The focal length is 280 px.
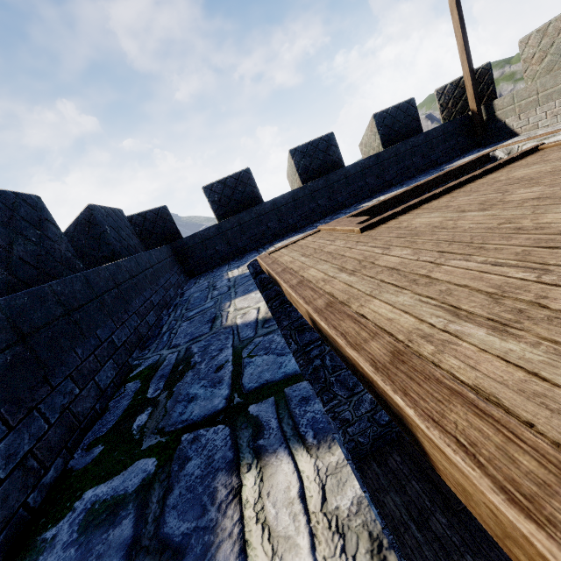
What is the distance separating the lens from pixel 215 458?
47.9 inches

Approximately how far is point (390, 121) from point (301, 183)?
9.98 ft

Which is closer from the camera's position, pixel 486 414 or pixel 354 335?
pixel 486 414

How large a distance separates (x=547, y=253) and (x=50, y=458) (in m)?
3.08

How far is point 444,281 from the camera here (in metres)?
1.84

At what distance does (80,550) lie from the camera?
3.51 feet

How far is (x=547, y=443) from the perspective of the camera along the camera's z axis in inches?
29.4

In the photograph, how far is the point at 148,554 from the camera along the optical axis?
943 mm

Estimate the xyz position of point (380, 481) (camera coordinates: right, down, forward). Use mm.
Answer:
(2394, 4799, 6691)

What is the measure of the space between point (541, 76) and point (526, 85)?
294mm

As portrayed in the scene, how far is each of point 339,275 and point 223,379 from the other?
4.99ft

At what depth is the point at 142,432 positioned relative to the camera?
1.63 metres

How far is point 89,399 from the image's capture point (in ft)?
6.79

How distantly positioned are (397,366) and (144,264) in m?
4.29

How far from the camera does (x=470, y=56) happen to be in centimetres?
707

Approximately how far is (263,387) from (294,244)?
4401 millimetres

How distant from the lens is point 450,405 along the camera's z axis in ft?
3.13

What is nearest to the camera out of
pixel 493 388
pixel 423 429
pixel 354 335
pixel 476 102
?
pixel 423 429

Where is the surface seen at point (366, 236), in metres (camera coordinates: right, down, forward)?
(1.18, -0.60, 3.82)

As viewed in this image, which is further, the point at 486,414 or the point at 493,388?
the point at 493,388

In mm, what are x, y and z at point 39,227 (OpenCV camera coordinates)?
(-2460, -542, 2867)

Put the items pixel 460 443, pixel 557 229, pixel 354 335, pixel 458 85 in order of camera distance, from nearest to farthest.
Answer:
pixel 460 443, pixel 354 335, pixel 557 229, pixel 458 85

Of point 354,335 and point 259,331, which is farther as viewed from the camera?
point 259,331
